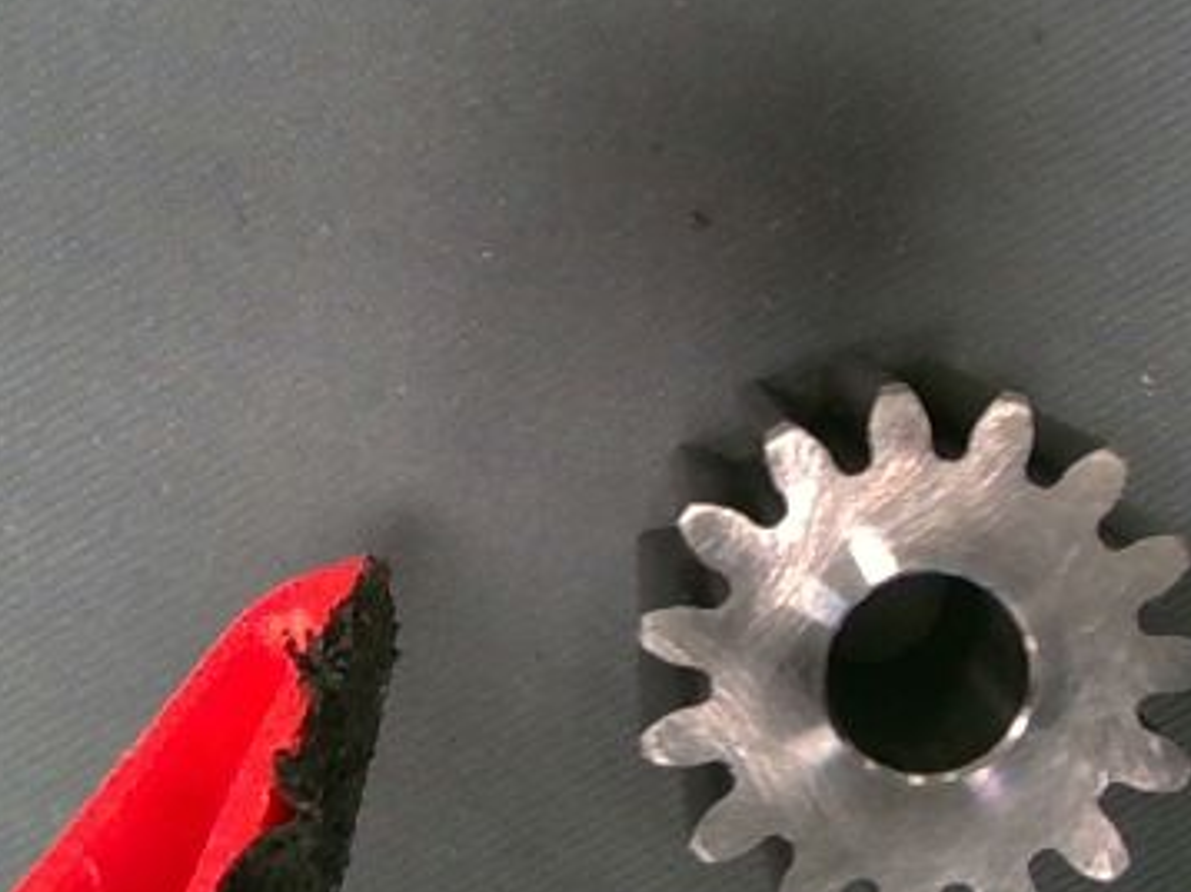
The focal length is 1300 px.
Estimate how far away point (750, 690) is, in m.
0.10
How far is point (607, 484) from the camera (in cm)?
11.0
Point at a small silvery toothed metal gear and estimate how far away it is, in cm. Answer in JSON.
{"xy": [929, 664], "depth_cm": 10.3}
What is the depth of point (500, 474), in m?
0.11
